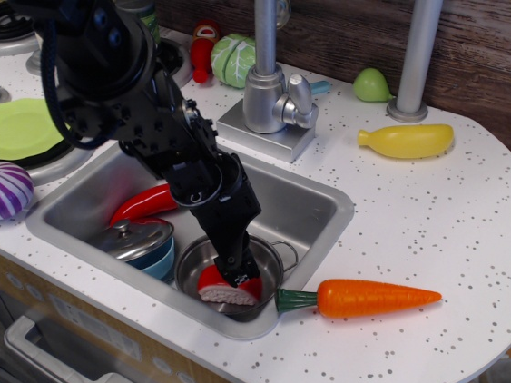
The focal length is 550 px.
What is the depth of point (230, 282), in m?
0.438
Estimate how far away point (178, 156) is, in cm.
36.1
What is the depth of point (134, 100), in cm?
27.8
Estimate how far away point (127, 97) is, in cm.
27.4
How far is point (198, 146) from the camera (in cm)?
36.2
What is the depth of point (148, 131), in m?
0.311
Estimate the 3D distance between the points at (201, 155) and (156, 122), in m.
0.065
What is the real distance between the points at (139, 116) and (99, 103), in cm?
3.4
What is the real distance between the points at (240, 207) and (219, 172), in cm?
3.4
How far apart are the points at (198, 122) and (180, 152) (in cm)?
3.1
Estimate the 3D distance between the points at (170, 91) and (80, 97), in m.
0.061
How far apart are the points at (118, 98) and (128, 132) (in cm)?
4.9
